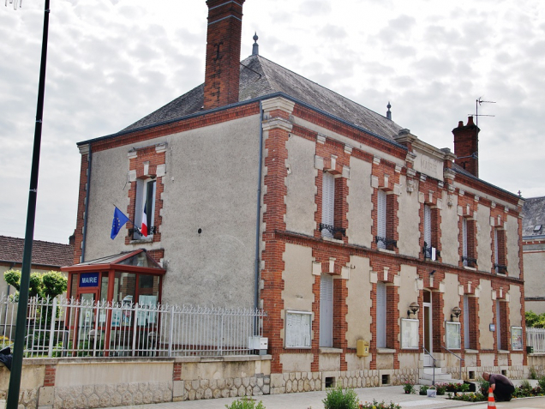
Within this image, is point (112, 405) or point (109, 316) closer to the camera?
point (112, 405)

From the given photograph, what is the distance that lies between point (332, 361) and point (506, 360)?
1201 cm

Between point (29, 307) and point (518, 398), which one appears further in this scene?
point (518, 398)

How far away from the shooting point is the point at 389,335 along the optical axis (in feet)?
68.9

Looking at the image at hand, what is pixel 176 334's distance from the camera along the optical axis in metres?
17.1

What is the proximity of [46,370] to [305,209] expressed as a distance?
27.9 feet

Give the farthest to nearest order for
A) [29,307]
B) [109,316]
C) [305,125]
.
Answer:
[305,125] → [109,316] → [29,307]

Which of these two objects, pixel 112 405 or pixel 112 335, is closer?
pixel 112 405

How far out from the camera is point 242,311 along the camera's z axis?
16697mm

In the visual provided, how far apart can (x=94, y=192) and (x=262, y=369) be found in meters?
9.02

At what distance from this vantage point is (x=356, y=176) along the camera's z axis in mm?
20274

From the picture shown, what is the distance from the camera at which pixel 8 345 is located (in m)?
11.5

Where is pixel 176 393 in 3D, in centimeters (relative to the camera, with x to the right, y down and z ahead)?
(-200, 397, 1397)

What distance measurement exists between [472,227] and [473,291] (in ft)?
8.66

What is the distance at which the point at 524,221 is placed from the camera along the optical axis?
41454mm

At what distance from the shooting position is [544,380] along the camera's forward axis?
19573mm

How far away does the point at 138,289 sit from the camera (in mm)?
18452

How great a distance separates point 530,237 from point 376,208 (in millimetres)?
21520

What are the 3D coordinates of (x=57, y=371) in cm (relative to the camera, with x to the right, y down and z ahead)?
(-387, 301, 1199)

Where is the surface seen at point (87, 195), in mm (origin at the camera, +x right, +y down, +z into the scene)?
(-6029, -308, 21728)

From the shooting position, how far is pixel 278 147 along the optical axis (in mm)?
17346

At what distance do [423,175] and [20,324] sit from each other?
1679 cm

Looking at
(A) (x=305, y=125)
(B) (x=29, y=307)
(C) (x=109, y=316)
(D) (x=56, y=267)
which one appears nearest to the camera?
(B) (x=29, y=307)
